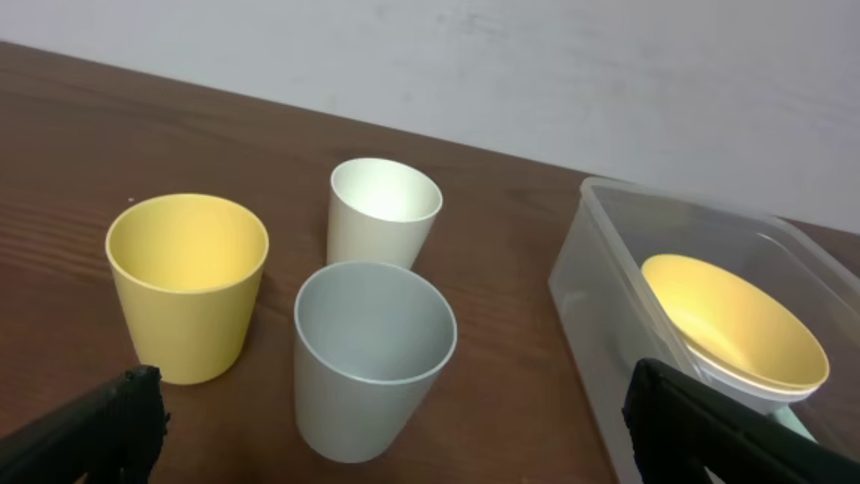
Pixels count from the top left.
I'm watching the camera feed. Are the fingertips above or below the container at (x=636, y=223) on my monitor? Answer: below
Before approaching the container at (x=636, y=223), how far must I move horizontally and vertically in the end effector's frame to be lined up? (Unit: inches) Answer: right: 7.7, down: 3.9
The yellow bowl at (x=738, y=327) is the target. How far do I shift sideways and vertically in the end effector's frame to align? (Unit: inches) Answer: right: 10.3, down: 6.2
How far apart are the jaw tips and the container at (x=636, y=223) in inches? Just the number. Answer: 13.6
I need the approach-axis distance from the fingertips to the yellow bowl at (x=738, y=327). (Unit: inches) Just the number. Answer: 8.4
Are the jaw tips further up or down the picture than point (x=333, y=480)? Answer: up
